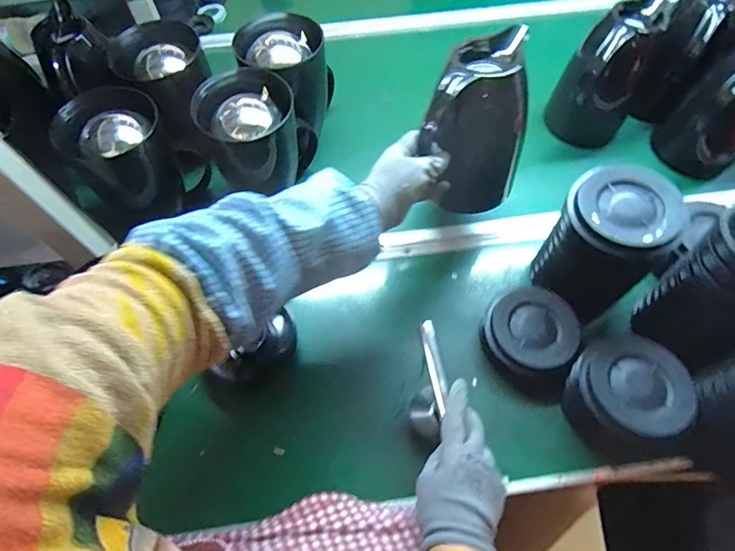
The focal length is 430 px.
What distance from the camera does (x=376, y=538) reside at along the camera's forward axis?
1.417 ft

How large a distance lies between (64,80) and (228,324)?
20.61 inches

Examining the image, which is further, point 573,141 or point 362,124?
point 362,124

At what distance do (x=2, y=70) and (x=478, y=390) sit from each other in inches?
32.73

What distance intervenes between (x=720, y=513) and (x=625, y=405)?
210mm

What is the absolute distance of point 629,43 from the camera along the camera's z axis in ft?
2.024

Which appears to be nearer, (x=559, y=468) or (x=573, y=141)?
(x=559, y=468)

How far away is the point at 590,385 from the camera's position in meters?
0.496

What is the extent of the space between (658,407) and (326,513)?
0.380m

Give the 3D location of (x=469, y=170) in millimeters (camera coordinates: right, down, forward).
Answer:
(130, -134, 549)

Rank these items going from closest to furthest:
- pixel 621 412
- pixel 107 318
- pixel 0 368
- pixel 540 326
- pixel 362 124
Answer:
pixel 0 368 → pixel 107 318 → pixel 621 412 → pixel 540 326 → pixel 362 124

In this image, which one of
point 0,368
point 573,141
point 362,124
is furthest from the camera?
point 362,124

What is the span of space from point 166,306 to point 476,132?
15.69 inches

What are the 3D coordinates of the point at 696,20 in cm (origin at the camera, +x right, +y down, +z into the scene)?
(49.3, -38.4, 65.3)

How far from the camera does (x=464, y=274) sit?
2.108 ft

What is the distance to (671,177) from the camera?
752 mm

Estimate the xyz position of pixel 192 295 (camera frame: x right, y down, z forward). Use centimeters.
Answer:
(-13.0, 1.4, 31.4)

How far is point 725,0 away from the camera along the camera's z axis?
64.0 centimetres

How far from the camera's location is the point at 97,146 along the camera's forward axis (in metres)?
0.545

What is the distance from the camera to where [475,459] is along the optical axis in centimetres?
41.6

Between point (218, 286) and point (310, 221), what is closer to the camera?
point (218, 286)

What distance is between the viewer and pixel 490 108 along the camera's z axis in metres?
0.497

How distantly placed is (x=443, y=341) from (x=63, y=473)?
0.463 meters
